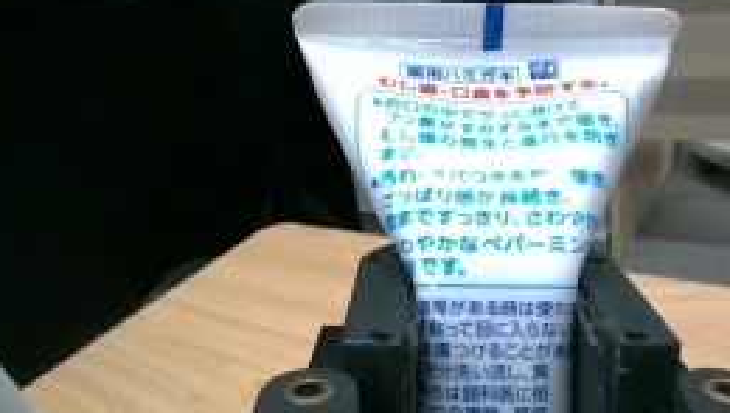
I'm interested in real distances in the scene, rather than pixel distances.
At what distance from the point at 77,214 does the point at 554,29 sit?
48.82 inches

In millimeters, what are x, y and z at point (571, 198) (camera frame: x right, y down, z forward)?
(31, -1, 89)

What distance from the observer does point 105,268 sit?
4.120 ft

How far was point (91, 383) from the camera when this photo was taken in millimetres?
417

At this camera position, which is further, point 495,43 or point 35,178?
point 35,178

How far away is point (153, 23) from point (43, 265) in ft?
1.671

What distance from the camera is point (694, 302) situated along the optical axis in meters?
0.345

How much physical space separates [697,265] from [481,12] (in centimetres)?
139.0

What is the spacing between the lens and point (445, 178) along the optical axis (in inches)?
3.64

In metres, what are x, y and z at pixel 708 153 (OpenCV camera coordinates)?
(0.919, -0.145, 1.556)

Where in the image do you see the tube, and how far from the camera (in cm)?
(489, 243), 8.8 cm

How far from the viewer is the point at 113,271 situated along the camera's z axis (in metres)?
1.270

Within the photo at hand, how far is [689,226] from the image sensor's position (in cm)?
141.9

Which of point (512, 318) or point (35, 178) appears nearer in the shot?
point (512, 318)

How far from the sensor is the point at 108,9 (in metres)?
1.211

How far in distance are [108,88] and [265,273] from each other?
869 millimetres

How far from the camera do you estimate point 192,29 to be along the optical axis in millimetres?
1354

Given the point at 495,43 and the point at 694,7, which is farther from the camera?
the point at 694,7
